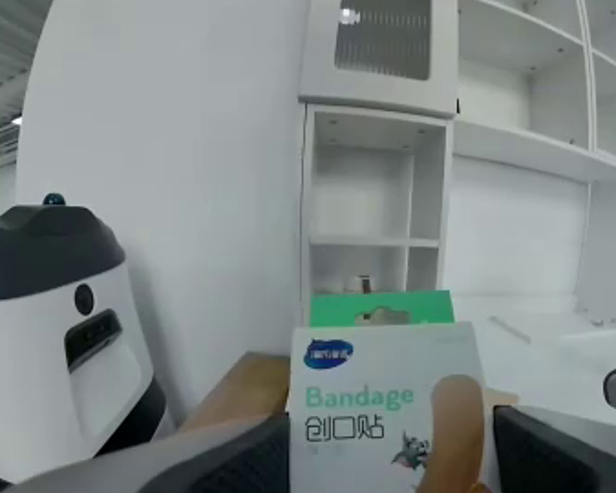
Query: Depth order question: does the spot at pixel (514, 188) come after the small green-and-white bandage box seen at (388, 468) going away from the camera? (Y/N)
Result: Y
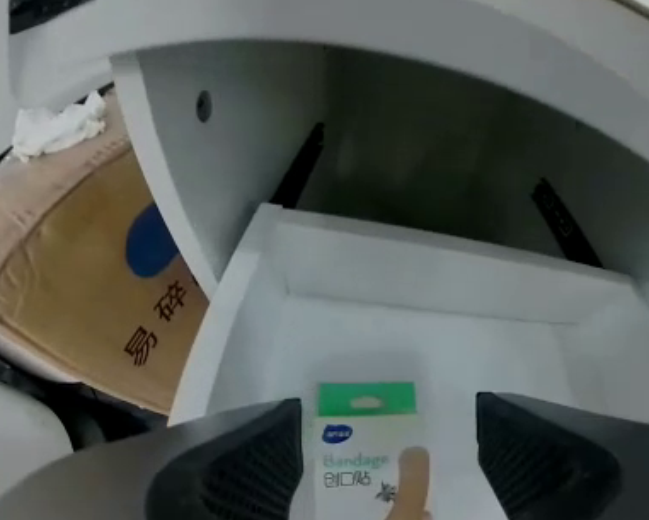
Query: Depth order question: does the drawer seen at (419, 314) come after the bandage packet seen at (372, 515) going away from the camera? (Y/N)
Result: Y
